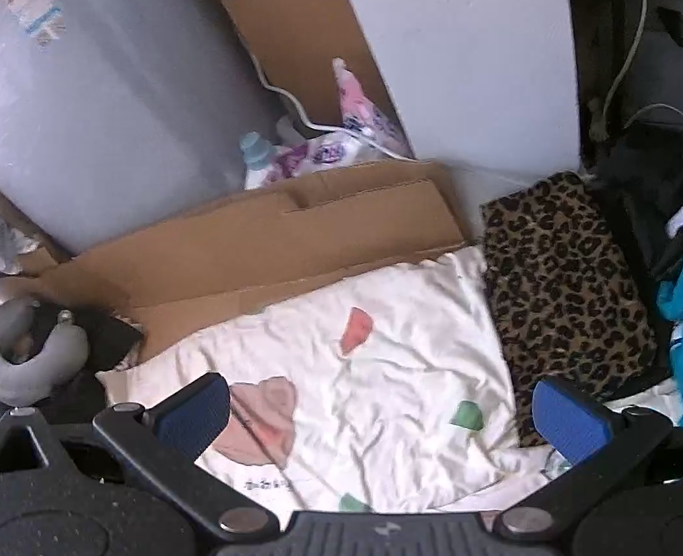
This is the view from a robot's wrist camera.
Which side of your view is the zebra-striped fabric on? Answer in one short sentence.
The patterned fabric is on the right, but it's leopard print, not zebra-striped.
Guess how far the folded leopard-print garment seen at 563,293 is from the lens. I need it in centimetres.
56.6
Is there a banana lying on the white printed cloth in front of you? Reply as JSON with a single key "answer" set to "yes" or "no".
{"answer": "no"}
Depth to point 672,57, please. I need it in centimetres.
57.8
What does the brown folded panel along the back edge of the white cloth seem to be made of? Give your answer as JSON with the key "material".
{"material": "cardboard"}
